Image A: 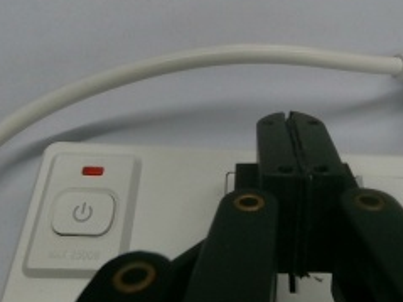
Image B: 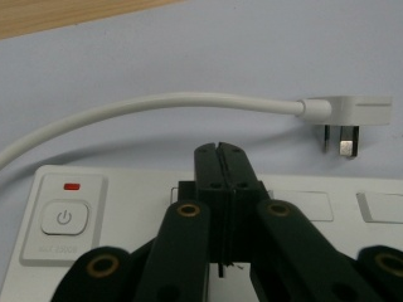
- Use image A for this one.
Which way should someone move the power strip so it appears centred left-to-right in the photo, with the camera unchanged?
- Right
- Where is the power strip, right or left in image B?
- Left
